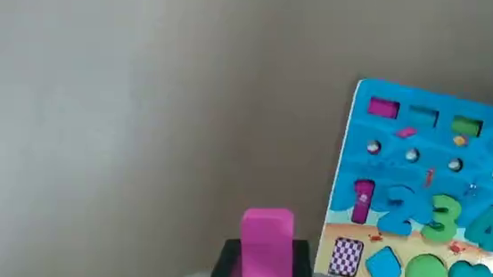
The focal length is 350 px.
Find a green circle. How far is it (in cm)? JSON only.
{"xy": [426, 272], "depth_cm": 29.4}
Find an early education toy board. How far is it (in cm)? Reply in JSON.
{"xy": [448, 212], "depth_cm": 28.6}
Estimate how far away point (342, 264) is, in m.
0.296
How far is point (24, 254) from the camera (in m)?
0.294
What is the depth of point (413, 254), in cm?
29.6
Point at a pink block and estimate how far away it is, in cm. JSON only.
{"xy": [266, 226], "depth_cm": 14.8}
